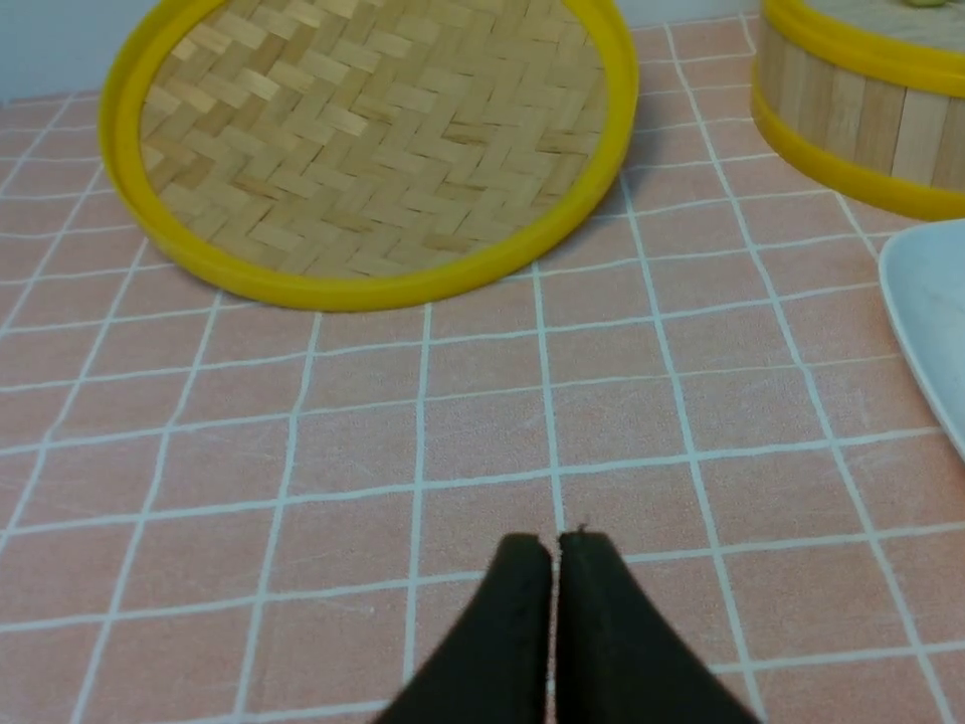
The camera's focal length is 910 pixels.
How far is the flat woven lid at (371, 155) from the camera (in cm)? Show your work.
Physical span ≈ 24.5 cm
Endpoints: (103, 155), (625, 155)
Span in the image = 625 - 103 = 522 px
Distance = focal length · physical span / span in the image = 910 · 24.5 / 522 = 42.7 cm
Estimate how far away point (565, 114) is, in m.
0.451
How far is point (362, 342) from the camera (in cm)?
37.5
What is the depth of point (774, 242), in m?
0.400
